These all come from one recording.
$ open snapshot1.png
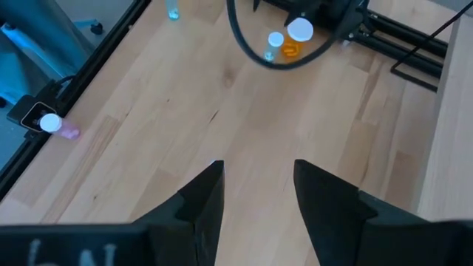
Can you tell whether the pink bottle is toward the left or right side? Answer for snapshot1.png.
left

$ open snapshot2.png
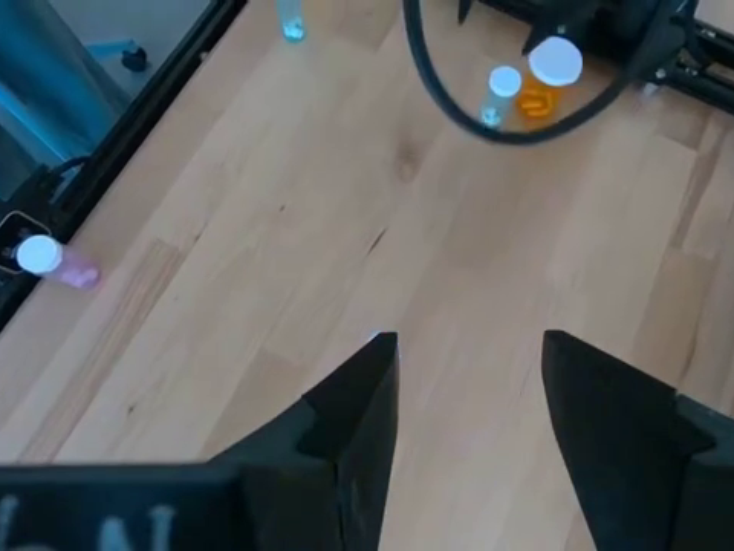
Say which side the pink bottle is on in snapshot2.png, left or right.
left

